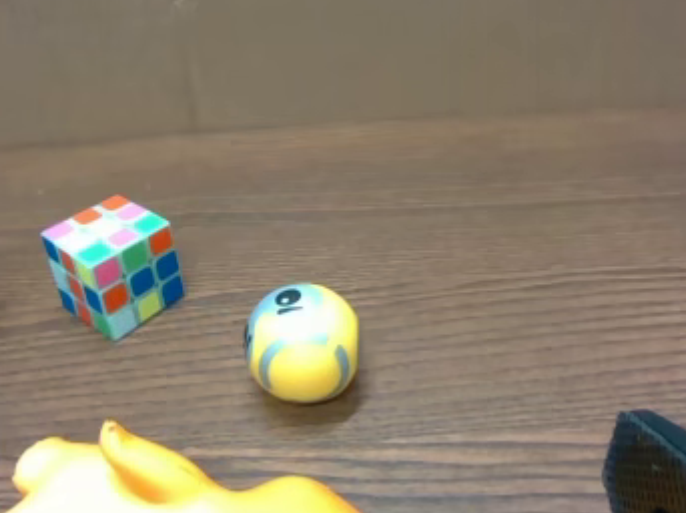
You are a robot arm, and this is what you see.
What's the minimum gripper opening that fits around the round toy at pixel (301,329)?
5.4 cm

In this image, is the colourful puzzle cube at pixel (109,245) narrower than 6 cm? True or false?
false

